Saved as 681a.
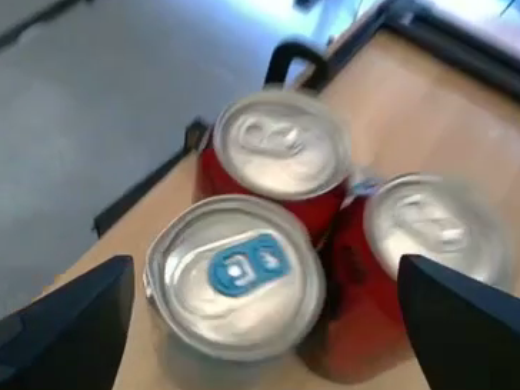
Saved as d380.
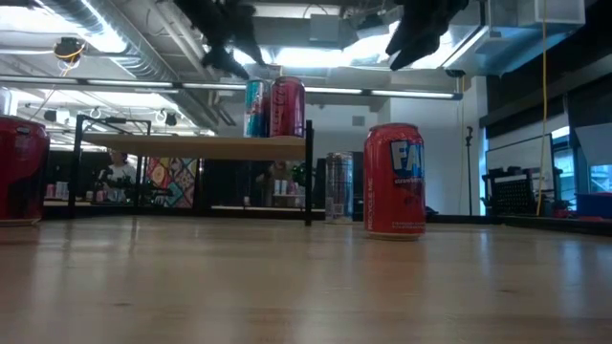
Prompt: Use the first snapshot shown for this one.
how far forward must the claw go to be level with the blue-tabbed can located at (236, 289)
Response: About 0.021 m

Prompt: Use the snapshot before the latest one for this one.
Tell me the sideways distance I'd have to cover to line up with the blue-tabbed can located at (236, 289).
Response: 0.005 m left

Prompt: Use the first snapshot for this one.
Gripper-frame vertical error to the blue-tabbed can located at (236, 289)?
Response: 0.017 m down

